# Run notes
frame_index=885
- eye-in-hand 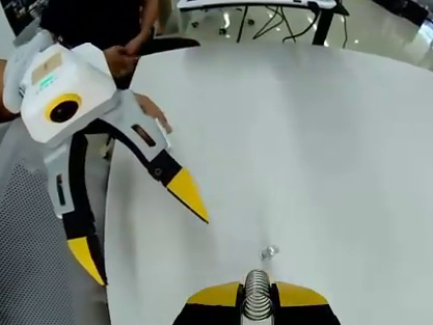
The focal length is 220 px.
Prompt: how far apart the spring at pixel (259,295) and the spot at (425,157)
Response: 42.0 centimeters

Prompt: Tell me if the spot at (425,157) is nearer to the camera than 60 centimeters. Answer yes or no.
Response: Yes

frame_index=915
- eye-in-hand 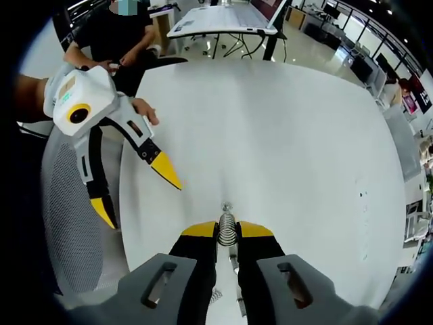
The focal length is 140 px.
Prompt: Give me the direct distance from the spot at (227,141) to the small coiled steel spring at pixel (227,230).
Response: 19.8 centimeters

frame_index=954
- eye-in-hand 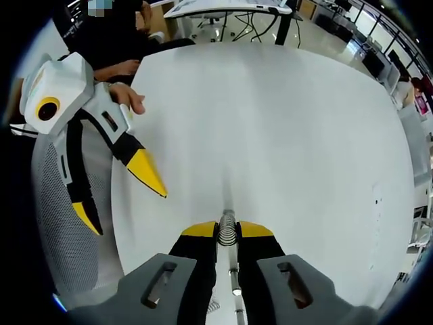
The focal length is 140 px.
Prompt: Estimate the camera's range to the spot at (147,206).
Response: 19.8 centimeters

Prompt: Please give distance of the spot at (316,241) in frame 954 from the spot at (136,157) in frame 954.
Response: 28.3 centimeters

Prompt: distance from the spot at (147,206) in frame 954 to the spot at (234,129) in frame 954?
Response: 19.0 centimeters

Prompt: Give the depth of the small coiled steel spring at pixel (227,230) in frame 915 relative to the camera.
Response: 10.6 centimeters

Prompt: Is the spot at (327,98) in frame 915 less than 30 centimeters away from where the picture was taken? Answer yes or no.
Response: No

